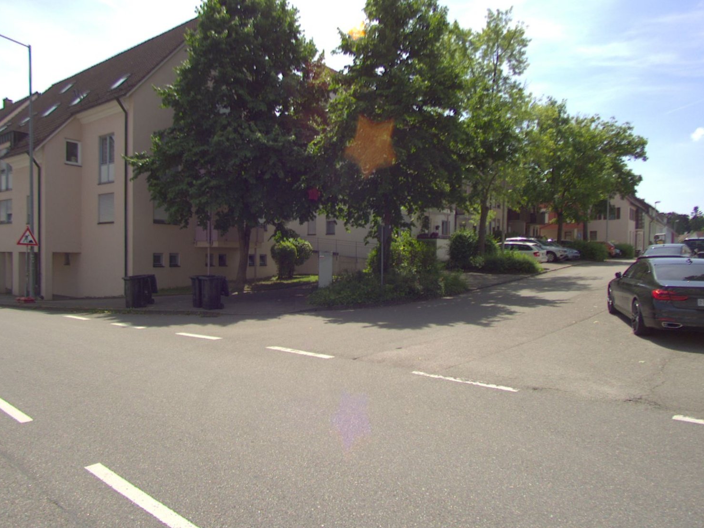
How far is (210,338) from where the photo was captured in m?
9.90

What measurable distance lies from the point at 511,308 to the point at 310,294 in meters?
7.62

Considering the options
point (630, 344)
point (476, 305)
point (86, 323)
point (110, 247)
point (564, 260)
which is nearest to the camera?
point (630, 344)

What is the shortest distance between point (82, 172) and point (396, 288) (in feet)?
55.0

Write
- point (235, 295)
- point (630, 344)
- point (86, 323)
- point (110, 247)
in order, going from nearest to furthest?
1. point (630, 344)
2. point (86, 323)
3. point (235, 295)
4. point (110, 247)

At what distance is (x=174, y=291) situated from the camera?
20508 millimetres

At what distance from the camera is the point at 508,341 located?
9627 mm

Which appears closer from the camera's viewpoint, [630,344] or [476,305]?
[630,344]

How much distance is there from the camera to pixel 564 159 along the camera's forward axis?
119ft

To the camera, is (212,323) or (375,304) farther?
(375,304)

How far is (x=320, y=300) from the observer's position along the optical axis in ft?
51.3

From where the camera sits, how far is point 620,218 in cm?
6265

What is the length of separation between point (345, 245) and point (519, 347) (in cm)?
2446

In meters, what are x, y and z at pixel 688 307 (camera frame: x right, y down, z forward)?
(5.95, 0.75, 9.12)

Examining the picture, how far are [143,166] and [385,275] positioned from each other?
10.4m

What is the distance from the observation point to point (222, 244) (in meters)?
22.4

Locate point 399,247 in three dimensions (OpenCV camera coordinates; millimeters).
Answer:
(2170, -722, 22332)

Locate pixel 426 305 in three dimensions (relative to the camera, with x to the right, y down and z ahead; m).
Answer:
(2.40, 1.31, 15.92)

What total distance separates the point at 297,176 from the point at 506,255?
1373 centimetres

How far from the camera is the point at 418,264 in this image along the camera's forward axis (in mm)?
20573

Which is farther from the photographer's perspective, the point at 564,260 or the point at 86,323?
the point at 564,260

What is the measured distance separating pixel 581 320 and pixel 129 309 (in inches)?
513

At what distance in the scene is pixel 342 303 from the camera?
15504mm
